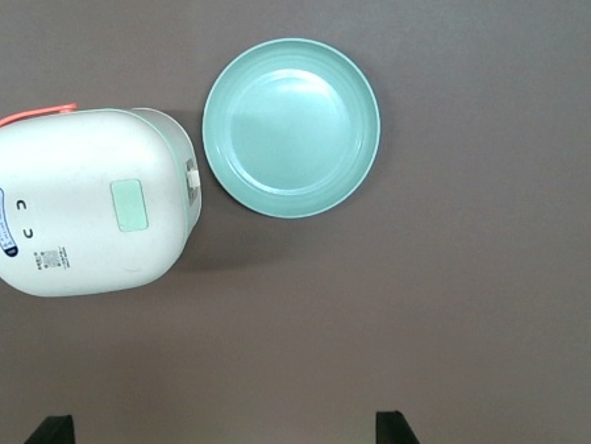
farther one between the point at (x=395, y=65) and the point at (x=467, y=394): point at (x=467, y=394)
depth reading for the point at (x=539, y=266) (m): 0.642
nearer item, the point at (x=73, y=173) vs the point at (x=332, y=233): point at (x=73, y=173)
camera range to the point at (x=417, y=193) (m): 0.617
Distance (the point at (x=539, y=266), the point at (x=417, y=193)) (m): 0.181
